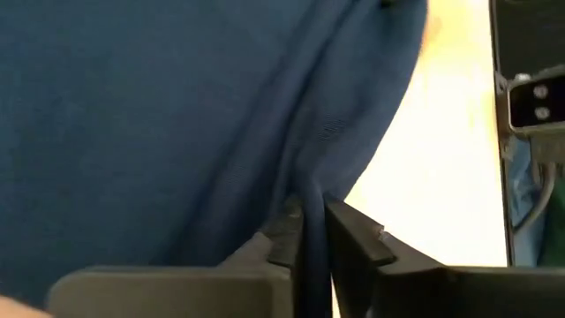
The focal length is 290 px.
Point <238, 294> or point <64, 26>, which one's closer? Answer in a sentence. Answer: Between point <64, 26> and point <238, 294>, the lens is nearest to point <238, 294>.
i need the depth for point <111, 41>
Answer in a sentence. Answer: In camera coordinates, point <111, 41> has a depth of 9.6 centimeters.
Estimate the camera's range to point <80, 128>. Answer in a sentence. Answer: The depth of point <80, 128> is 9.1 centimeters.
Depth reading at point <121, 264>? Answer in a sentence. Answer: From the viewpoint of this photo, point <121, 264> is 9.2 centimeters away.
Which one's further back, point <342, 187> or point <44, 267>? Answer in a sentence. Answer: Of point <342, 187> and point <44, 267>, the camera is farther from point <342, 187>.
Estimate, in the real 3D scene, the distance from point <64, 26> to point <111, 41>. Answer in a sentence. Answer: The estimated distance from point <111, 41> to point <64, 26> is 1.3 centimeters.
